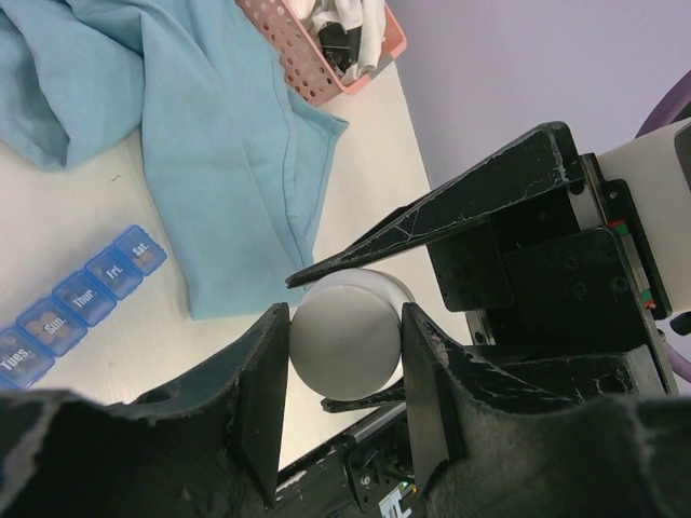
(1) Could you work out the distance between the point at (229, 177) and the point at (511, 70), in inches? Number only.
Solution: 20.0
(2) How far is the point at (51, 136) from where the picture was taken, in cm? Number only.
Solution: 32.8
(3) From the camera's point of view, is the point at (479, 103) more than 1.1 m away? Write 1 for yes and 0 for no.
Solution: 0
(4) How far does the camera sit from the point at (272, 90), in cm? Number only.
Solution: 47.4
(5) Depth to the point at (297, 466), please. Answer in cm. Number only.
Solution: 7.8
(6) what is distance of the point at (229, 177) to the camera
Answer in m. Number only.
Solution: 0.405
